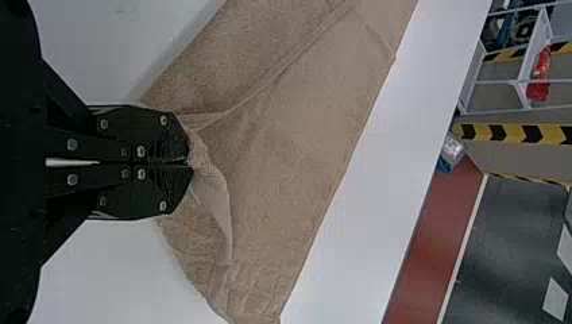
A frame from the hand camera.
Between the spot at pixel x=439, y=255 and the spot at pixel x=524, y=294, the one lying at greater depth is the spot at pixel x=524, y=294.
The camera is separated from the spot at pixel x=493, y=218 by 300 cm.
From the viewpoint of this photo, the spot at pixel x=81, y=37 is 22 cm away.
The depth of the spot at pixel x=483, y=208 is 283 cm.
